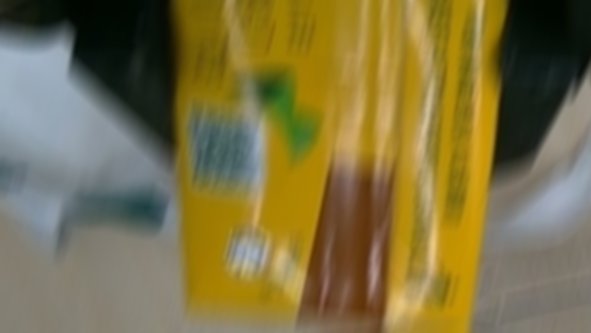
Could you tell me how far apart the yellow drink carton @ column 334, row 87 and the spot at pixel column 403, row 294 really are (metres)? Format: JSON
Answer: {"result_m": 0.030}
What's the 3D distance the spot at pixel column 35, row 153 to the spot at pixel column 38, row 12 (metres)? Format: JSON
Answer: {"result_m": 0.238}
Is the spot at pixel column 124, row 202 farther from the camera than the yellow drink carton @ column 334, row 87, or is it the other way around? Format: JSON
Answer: {"result": "spot at pixel column 124, row 202"}
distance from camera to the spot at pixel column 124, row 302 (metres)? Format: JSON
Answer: {"result_m": 0.371}
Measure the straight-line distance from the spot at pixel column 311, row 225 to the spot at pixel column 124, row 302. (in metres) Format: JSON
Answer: {"result_m": 0.308}
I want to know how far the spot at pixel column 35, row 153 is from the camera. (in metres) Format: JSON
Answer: {"result_m": 0.296}
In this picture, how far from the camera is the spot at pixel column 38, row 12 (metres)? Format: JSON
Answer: {"result_m": 0.073}
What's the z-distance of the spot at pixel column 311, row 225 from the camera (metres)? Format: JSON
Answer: {"result_m": 0.086}
